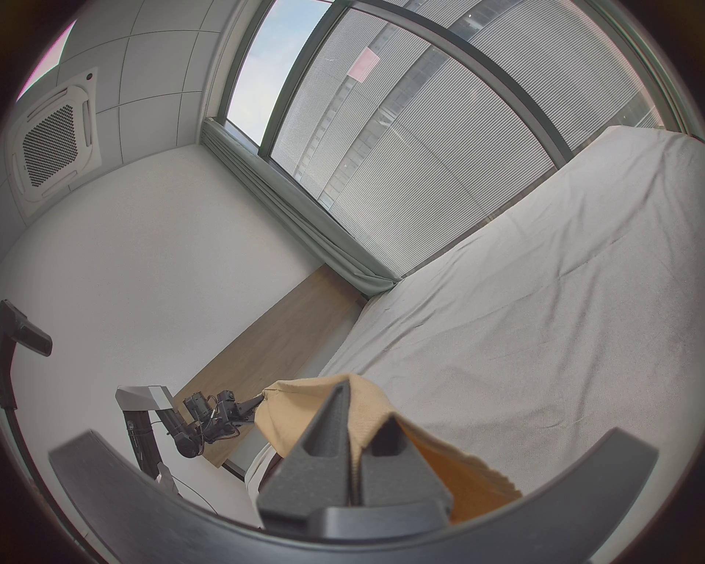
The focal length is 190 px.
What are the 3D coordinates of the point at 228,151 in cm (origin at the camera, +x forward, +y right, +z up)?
(134.3, -113.7, 121.2)

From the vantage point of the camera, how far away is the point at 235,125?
144.1cm

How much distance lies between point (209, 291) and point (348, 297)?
98.7 centimetres

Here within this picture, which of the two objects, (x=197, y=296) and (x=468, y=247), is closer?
(x=468, y=247)

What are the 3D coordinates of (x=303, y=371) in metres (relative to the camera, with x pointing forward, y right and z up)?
(1.049, -0.285, -0.523)

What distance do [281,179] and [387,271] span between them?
108.9 cm

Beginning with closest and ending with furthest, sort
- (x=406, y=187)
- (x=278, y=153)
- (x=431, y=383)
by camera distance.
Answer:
(x=431, y=383)
(x=406, y=187)
(x=278, y=153)

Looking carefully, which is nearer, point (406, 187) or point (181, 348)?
point (181, 348)

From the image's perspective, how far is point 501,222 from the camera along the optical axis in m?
0.72

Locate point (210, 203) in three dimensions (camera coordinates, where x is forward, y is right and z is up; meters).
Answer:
(1.257, -1.148, 0.641)

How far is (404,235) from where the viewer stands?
4.257ft

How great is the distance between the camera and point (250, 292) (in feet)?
3.76

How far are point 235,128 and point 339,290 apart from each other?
79.05 inches

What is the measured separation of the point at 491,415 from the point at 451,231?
112.0cm

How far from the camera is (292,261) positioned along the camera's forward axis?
1444 mm

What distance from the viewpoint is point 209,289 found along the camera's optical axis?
3.289 feet

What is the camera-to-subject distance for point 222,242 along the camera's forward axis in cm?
119.1

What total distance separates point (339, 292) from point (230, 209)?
112.6 cm

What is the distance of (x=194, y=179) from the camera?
4.127ft

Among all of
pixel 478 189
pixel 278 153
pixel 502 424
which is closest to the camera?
pixel 502 424

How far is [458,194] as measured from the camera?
98.8 centimetres

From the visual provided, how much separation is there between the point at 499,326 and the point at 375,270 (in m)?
1.06

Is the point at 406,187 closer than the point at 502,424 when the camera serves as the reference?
No
